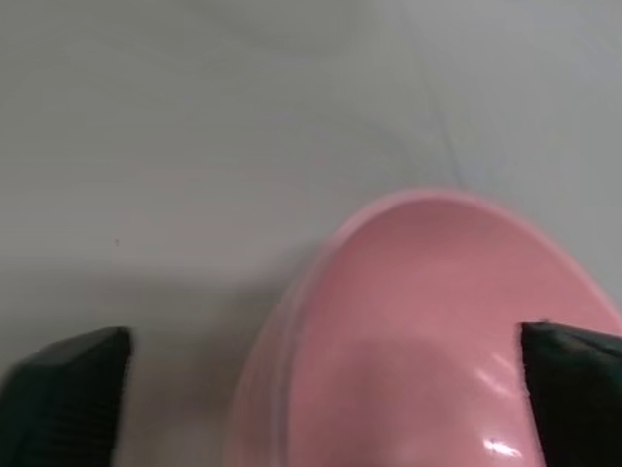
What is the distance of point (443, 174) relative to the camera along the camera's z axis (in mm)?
267

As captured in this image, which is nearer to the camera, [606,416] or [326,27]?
[606,416]

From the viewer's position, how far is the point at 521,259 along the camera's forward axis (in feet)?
0.59

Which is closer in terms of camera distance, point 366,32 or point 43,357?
point 43,357

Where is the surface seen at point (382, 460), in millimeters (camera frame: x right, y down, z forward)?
(21, 65, 168)

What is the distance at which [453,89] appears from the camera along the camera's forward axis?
1.002 ft

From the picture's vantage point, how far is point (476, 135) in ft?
0.98

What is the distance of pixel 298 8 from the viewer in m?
0.25

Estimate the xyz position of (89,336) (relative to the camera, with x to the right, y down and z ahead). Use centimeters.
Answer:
(-3.5, 1.6, 9.2)

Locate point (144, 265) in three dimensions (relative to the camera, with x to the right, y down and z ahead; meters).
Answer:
(-0.044, 0.008, 0.156)

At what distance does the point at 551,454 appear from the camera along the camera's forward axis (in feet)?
0.29

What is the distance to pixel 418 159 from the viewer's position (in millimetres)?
260

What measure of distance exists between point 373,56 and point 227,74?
8.7cm

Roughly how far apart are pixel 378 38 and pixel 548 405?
0.727ft

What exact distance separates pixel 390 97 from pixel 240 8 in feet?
0.25

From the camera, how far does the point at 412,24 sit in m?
0.31

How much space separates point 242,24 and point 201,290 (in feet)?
0.36

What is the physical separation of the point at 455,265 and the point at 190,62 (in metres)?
0.11

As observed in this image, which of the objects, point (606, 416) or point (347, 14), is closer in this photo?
point (606, 416)

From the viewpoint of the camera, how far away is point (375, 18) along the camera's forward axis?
0.28 metres
